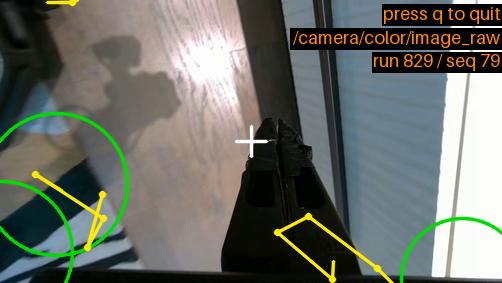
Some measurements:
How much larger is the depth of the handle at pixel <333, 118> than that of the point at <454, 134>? 135 mm.
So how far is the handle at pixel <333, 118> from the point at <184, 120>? 341 mm.
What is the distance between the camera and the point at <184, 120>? 566 mm.
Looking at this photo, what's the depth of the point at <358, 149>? 341 mm.
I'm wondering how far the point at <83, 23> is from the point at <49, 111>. 179 mm.
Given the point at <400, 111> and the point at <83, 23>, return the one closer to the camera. The point at <400, 111>.
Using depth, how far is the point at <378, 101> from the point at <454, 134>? 80 mm.
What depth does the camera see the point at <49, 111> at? 483 mm.
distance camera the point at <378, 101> 277 mm.
